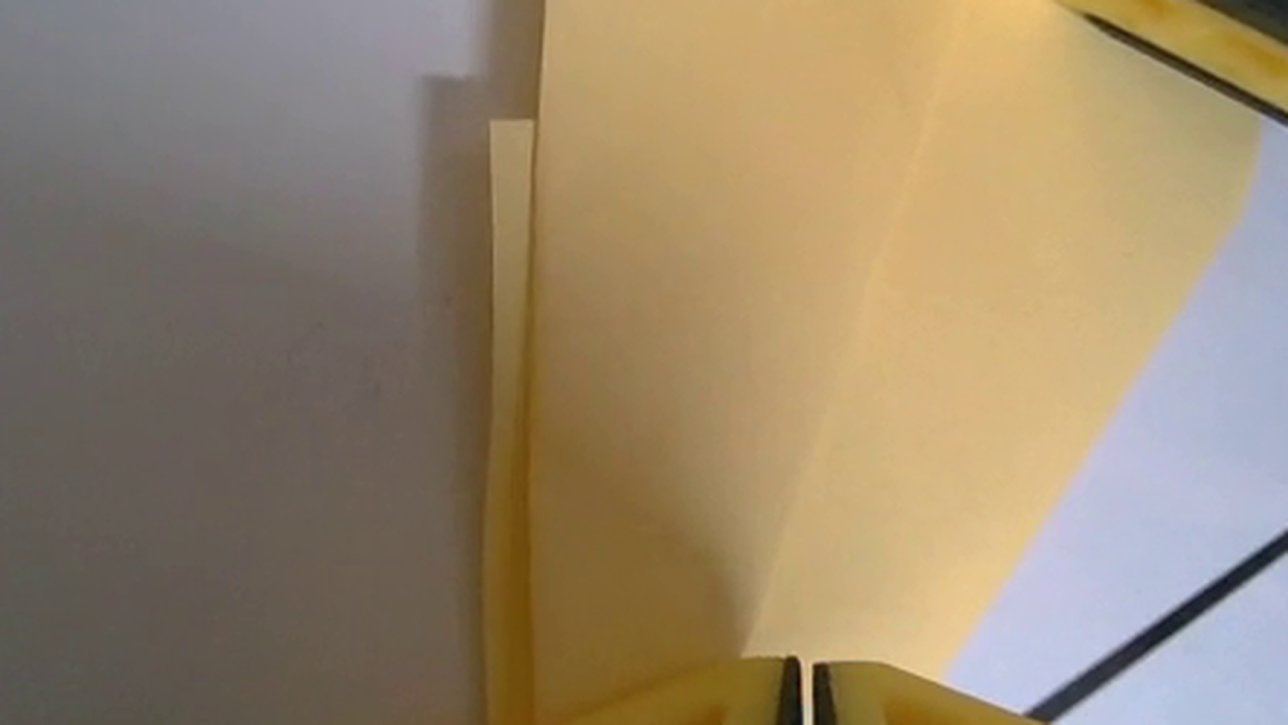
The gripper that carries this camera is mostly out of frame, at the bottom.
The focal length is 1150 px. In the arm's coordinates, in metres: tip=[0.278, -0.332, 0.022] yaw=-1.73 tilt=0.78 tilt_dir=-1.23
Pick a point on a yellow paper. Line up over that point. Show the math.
Yellow paper: at (877, 227)
Spot straight below the gripper: (717, 662)
Offset right in the picture ≈ 0.019 m
Offset up in the picture ≈ 0.039 m
Picture right, in the arm's axes = (cos(yaw), sin(yaw)) = (cos(-1.73), sin(-1.73)) = (-0.159, -0.987)
Picture up, in the arm's axes = (-sin(yaw), cos(yaw)) = (0.987, -0.159)
Move = offset right × picture right + offset up × picture up = 0.019 × (-0.159, -0.987) + 0.039 × (0.987, -0.159) = (0.035, -0.025) m
New position = tip + move = (0.278, -0.332) + (0.035, -0.025) = (0.313, -0.357) m
Length of the move = √(0.035² + (-0.025)²) = 0.043 m
Lined up before the move (within 0.02 m)? 0.043 ≥ 0.02, so no
